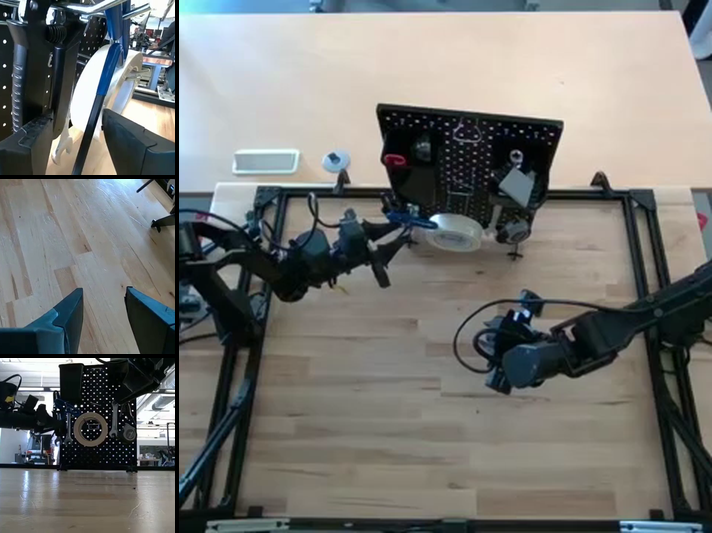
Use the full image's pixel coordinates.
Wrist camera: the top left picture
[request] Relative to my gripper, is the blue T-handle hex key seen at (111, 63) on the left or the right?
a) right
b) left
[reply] a
